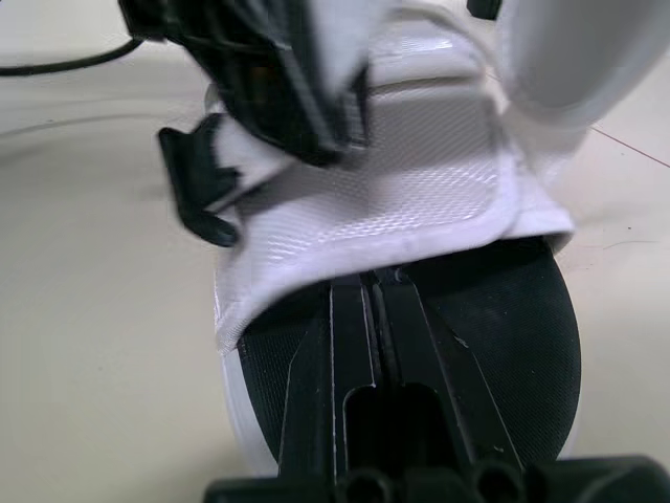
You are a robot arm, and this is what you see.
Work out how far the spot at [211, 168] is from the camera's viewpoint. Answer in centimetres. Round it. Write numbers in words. eight centimetres
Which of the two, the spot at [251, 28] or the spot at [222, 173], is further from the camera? the spot at [222, 173]
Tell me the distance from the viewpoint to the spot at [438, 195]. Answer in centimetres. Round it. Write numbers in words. nine centimetres
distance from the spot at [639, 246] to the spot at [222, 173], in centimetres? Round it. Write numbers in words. sixteen centimetres
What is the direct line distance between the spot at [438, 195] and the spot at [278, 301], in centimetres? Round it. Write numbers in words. four centimetres
